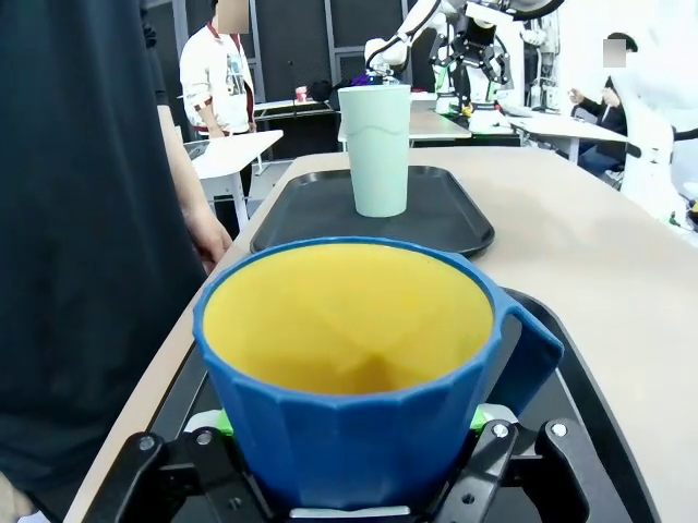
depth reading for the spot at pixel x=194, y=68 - 189.0 centimetres
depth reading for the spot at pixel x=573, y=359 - 21.9 centimetres
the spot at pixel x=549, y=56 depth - 400.3 centimetres
